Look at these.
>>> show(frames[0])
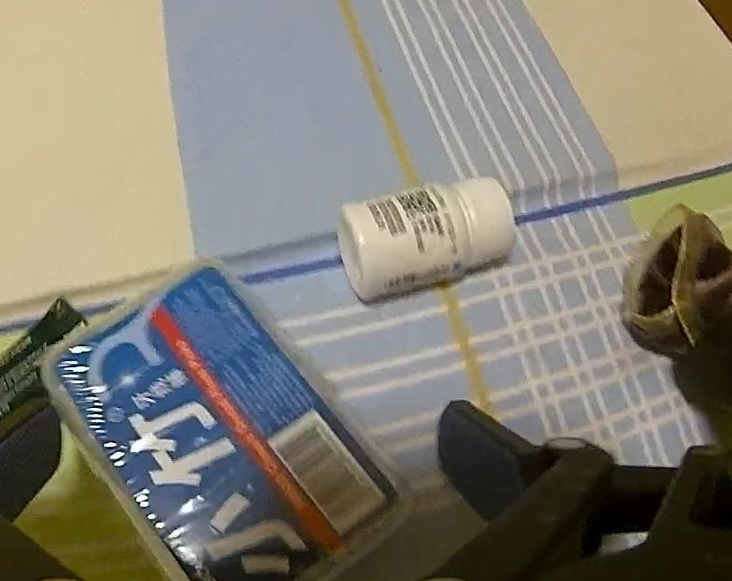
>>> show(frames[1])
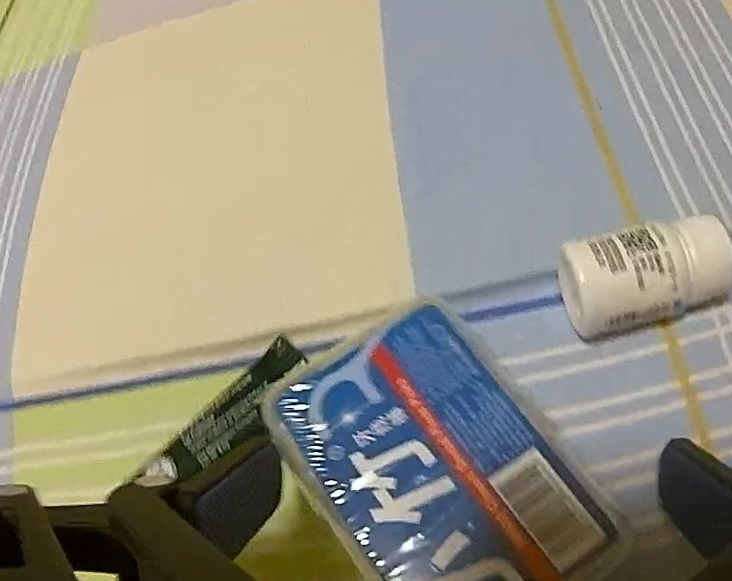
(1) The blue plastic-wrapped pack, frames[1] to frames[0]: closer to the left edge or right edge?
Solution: left edge
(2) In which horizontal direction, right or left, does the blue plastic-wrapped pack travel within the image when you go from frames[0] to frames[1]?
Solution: right
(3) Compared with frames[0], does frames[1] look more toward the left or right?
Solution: left
